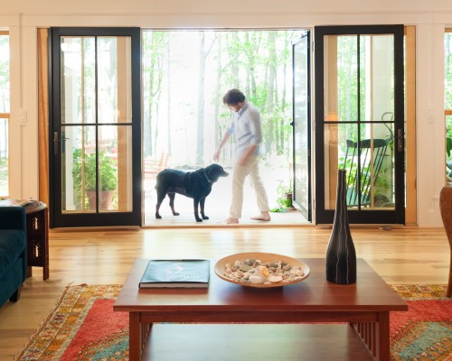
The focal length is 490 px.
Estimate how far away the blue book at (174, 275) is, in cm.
200.8
